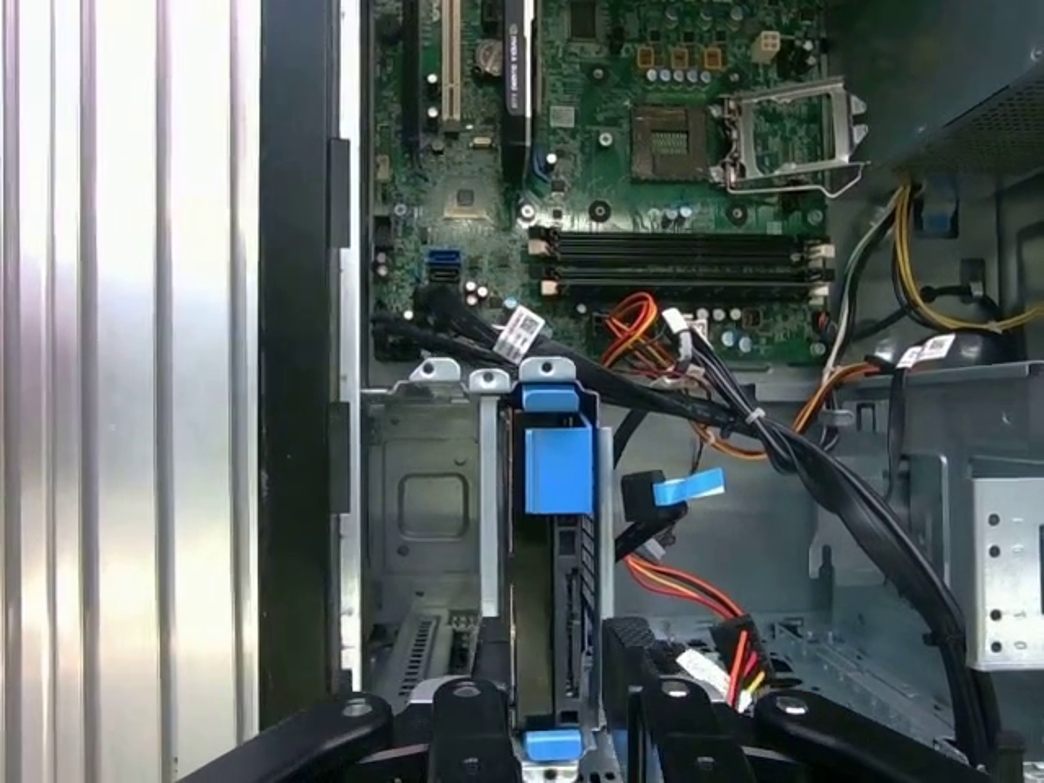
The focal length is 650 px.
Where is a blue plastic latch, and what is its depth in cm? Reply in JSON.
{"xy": [557, 743], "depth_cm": 19.4}
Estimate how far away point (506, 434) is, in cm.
20.6
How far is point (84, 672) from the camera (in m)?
0.342
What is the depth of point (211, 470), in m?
0.349
